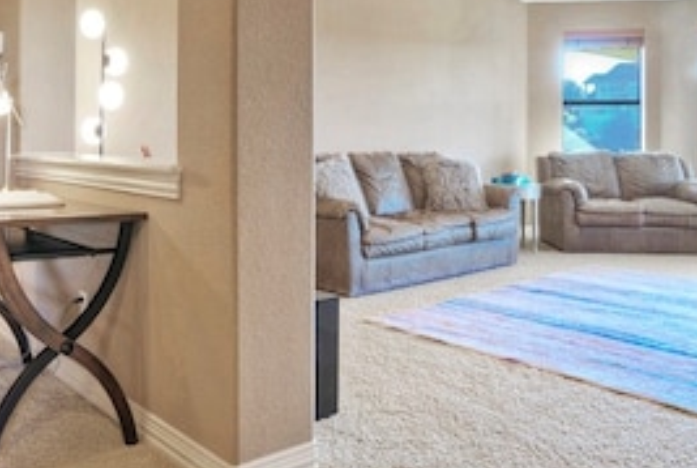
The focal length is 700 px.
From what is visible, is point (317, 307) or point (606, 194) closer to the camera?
point (317, 307)

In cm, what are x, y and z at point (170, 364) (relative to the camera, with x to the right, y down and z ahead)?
(-57, 40, 223)

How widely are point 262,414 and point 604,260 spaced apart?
15.7 feet

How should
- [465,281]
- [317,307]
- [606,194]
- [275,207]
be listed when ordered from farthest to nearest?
[606,194], [465,281], [317,307], [275,207]

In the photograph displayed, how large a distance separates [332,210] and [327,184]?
0.48m

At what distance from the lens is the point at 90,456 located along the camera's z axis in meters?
2.23

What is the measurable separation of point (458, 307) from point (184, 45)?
9.13ft

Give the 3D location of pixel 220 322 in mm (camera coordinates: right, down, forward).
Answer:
(-374, 243, 2013)

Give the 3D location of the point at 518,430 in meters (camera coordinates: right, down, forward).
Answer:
(0.57, 0.66, 2.65)

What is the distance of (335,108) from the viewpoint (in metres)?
5.72

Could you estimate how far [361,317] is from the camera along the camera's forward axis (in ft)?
13.5

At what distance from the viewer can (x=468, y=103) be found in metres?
6.88

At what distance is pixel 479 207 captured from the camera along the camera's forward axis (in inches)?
235

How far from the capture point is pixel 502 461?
2392 mm

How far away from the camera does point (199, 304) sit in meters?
2.08

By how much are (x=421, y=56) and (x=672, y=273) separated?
2.65 metres

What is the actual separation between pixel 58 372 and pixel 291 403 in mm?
1253

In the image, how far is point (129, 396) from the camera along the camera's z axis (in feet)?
8.04

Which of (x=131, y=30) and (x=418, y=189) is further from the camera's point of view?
(x=418, y=189)

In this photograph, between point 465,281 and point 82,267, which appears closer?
point 82,267

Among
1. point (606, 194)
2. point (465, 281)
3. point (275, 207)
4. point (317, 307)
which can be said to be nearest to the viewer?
point (275, 207)

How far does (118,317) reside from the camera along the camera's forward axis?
2.50 m

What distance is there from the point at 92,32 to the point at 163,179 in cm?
214
